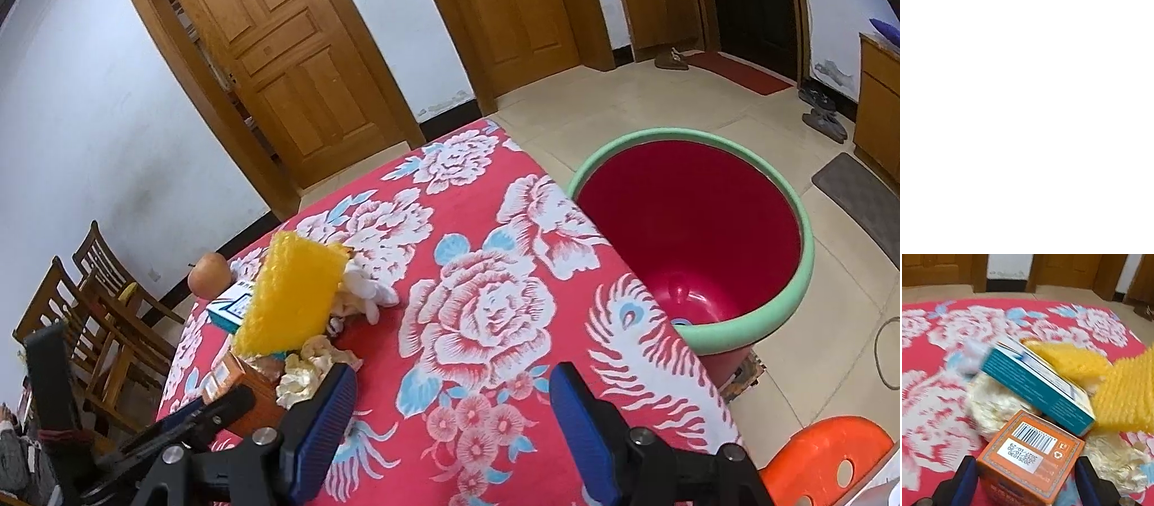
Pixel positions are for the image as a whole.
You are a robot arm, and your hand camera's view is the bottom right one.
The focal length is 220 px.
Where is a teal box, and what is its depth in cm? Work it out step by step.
Pixel: (1042, 390)
Opposite edges: (990, 349), (1094, 422)
Size in the image = √((1094 - 990)² + (422 - 349)²) = 127 px
Physical size ≈ 8.7 cm
Depth = focal length · physical size / size in the image = 220 · 8.7 / 127 = 15.1 cm
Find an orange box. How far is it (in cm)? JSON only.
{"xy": [1028, 464], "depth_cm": 10.7}
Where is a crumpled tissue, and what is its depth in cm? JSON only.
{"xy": [1117, 457], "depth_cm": 14.1}
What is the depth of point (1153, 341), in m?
1.665
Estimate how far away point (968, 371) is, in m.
0.227
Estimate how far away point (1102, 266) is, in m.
1.931
